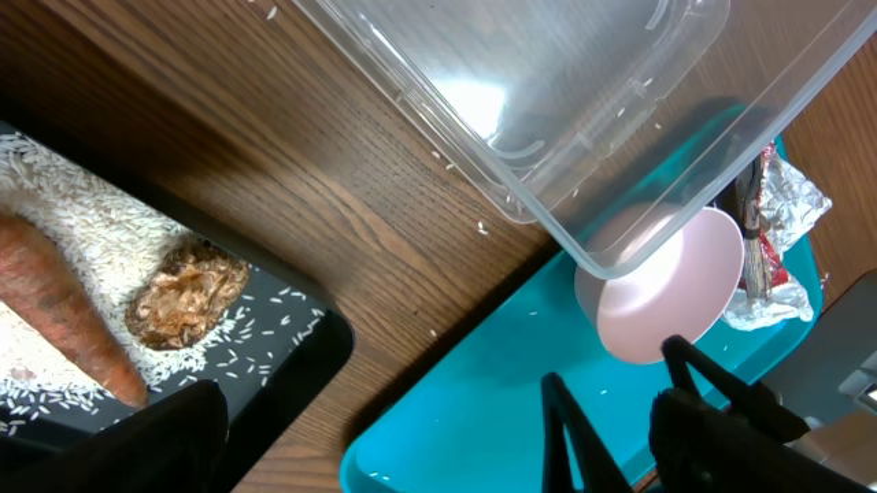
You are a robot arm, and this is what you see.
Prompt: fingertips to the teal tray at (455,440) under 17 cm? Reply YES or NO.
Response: NO

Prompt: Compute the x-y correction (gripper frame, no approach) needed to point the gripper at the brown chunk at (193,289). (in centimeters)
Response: Move 12.0 cm left and 4.2 cm down.

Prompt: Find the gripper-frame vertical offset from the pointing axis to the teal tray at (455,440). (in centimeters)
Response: Shift 22.6 cm down.

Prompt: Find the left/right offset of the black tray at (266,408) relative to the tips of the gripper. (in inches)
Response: 4.2 in left, approximately.

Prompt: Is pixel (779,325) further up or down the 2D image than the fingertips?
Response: Pixel (779,325) is further up in the 2D image.

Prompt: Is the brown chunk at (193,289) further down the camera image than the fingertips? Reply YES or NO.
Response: NO.

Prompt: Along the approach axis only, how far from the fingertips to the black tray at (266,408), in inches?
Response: 5.2 in along the approach axis.

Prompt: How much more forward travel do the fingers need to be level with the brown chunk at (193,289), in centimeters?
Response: 11.5 cm more.

